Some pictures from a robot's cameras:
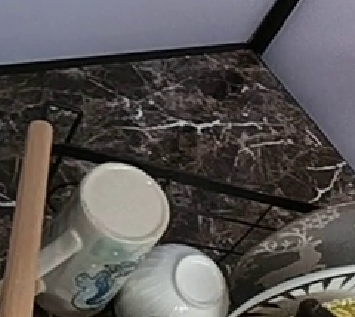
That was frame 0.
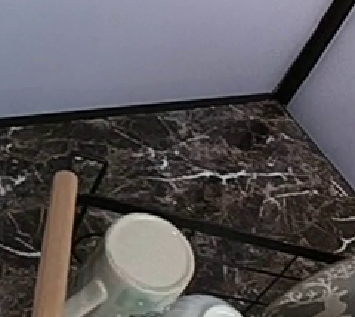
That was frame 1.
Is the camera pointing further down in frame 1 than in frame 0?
no
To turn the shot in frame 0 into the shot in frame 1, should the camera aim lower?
no
